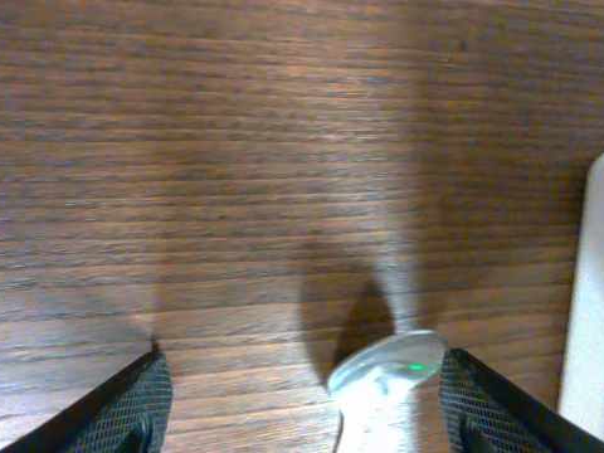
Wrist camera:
Find the depth of the point at x=107, y=196.
Answer:
~3.3 in
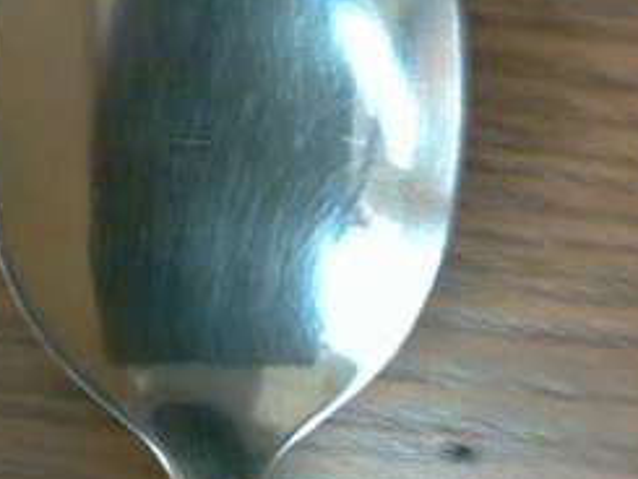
Find the depth of the point at x=436, y=464.
Answer:
~3.6 in
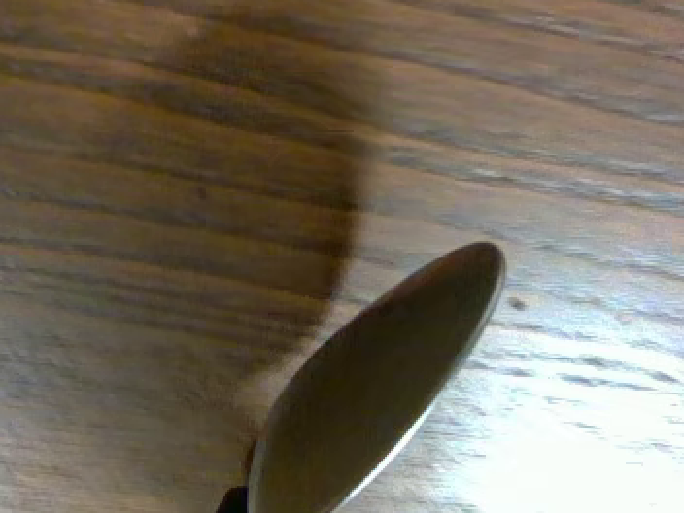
Find the depth of the point at x=339, y=6.
Answer:
~2.7 in
